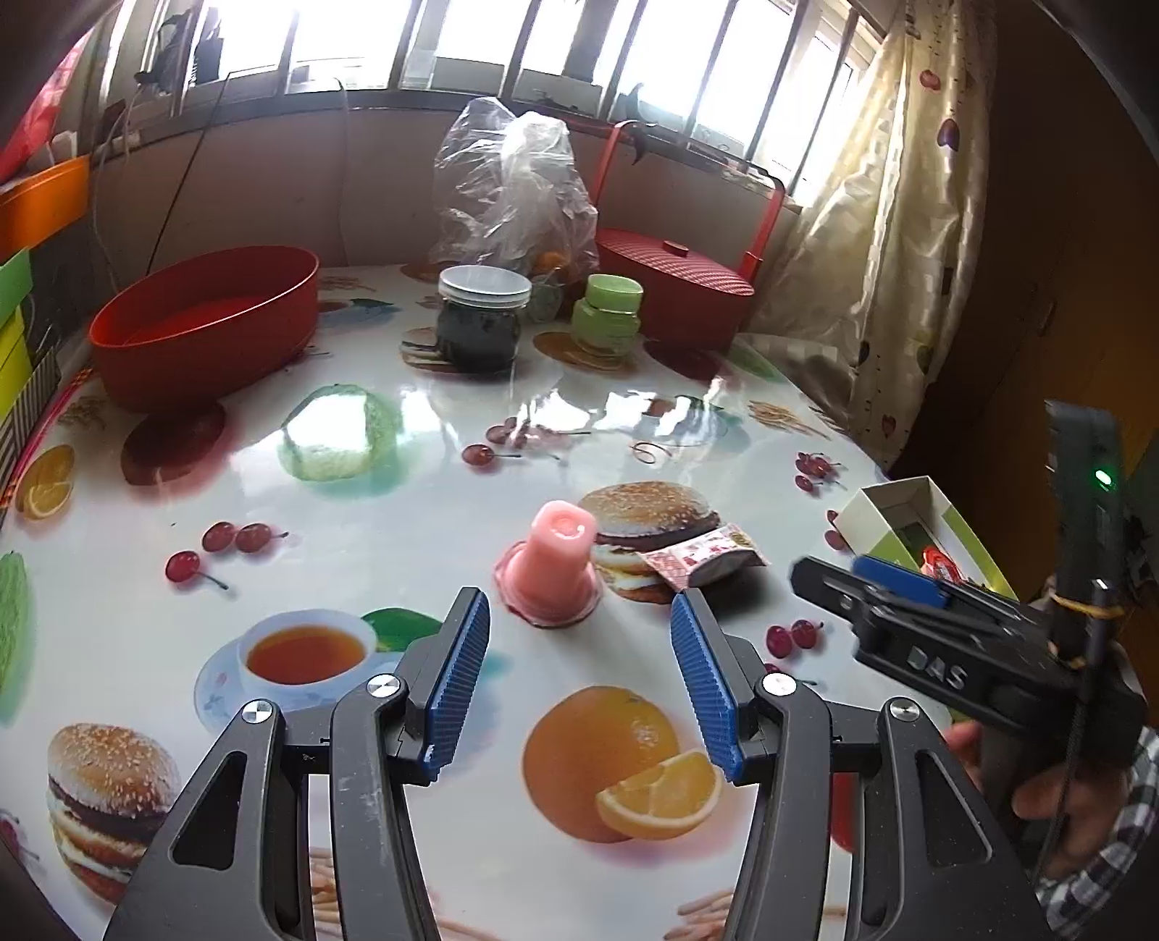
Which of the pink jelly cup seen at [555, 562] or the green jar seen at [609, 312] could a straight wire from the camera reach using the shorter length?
the pink jelly cup
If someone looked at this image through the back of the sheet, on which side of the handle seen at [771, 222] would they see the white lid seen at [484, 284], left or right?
right
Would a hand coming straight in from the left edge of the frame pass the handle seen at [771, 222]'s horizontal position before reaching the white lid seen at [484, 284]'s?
no
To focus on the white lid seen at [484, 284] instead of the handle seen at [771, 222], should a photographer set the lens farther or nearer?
nearer
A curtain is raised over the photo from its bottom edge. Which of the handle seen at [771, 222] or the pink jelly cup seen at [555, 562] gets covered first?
the pink jelly cup
